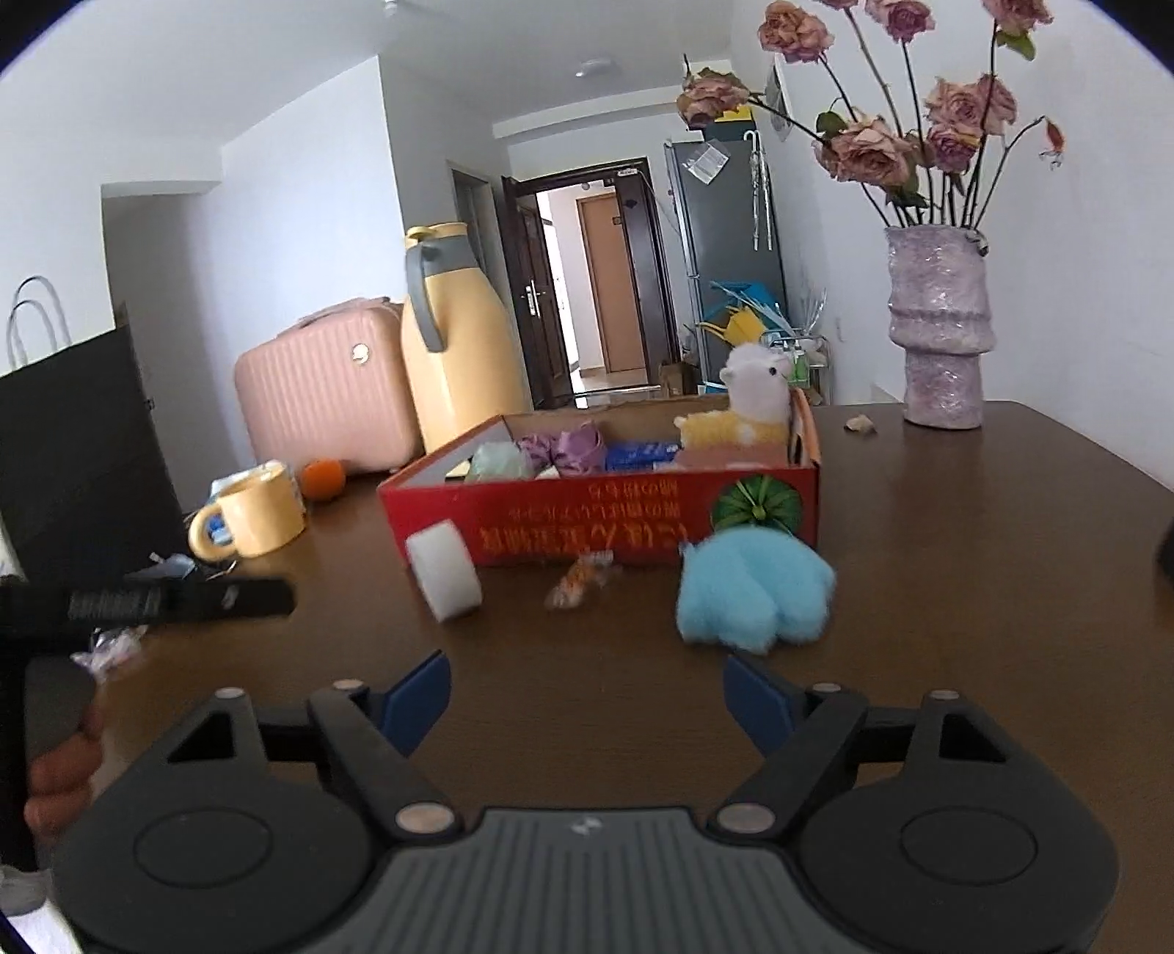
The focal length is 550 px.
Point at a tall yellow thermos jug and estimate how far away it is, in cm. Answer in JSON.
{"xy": [457, 343], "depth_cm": 59.2}
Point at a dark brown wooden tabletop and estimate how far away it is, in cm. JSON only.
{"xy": [953, 558], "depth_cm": 30.8}
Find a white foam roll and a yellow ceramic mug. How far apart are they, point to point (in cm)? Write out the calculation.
White foam roll: pixel (444, 568), depth ≈ 32.9 cm
Yellow ceramic mug: pixel (249, 514), depth ≈ 52.8 cm
Offset in the image plane ≈ 29.3 cm
Depth offset = 52.8 - 32.9 = 19.9 cm
Total distance = √(offset in the image plane² + depth offset²) = √(29.3² + 19.9²) = 35.4 cm
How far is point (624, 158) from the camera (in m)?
3.93
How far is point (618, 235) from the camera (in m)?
4.51
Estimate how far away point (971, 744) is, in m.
0.07
